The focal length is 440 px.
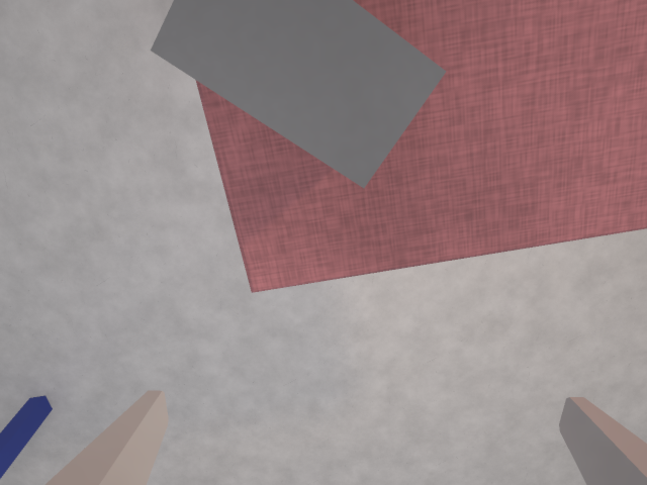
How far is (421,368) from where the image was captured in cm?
103.4

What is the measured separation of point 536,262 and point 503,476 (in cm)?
63.9

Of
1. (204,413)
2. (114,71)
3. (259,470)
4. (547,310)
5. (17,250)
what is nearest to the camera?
(114,71)

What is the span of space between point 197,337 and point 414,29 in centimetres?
92.5

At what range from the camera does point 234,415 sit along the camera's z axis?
3.522 ft

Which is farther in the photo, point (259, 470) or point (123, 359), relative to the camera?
point (259, 470)

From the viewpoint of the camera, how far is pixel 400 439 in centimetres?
111.7

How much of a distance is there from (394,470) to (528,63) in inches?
47.19

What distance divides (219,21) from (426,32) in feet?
0.29

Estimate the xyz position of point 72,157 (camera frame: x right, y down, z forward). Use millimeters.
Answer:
(-476, -162, 825)

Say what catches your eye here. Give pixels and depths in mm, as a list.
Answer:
- block (305, 72): 126 mm

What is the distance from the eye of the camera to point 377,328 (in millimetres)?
989

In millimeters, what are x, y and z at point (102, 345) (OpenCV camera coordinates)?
(-500, 232, 986)

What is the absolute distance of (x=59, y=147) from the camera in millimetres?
818

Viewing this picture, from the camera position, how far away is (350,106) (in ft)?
0.42

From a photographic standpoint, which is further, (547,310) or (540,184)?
(547,310)

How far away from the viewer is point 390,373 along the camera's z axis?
3.404ft

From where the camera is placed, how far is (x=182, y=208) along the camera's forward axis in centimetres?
87.0
